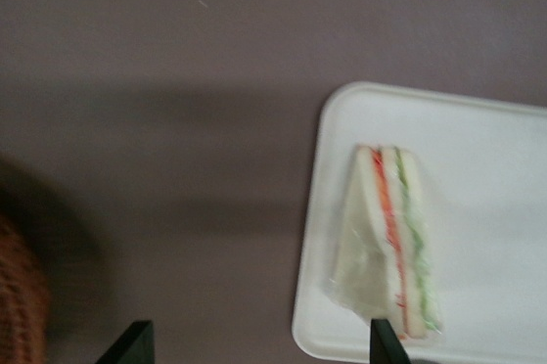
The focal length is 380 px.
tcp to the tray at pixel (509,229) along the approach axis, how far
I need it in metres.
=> 0.181 m.
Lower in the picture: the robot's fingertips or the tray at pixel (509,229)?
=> The robot's fingertips.
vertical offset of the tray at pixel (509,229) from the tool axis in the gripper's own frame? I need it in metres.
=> 0.029 m down.
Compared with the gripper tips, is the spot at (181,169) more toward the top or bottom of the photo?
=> Top.
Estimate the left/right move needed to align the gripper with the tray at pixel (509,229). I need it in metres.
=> 0.191 m to the right.
